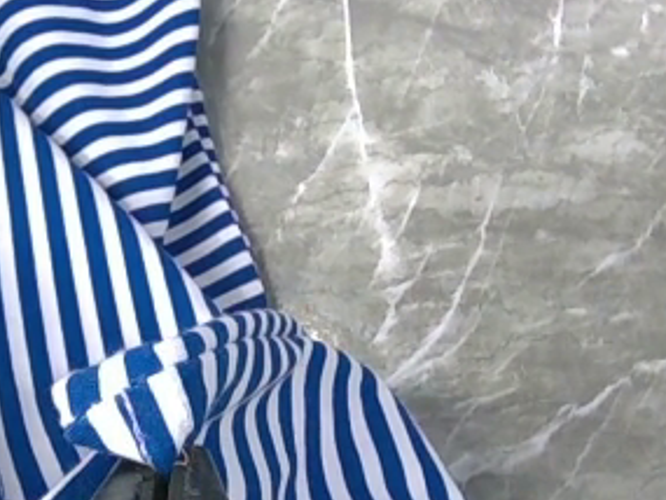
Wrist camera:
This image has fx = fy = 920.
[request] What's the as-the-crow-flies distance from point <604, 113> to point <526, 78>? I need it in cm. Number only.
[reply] 2.5
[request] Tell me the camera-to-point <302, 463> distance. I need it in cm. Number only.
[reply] 26.6
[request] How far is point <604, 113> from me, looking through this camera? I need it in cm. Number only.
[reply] 29.9
